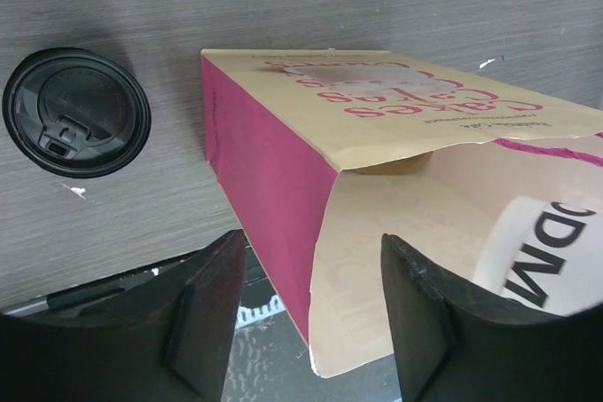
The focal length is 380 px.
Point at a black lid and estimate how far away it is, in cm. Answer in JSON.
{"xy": [76, 113], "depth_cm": 28.3}
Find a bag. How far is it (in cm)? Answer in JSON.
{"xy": [353, 155], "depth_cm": 13.8}
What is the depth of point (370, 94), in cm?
22.8
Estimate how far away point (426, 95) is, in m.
0.233
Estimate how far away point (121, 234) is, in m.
0.385
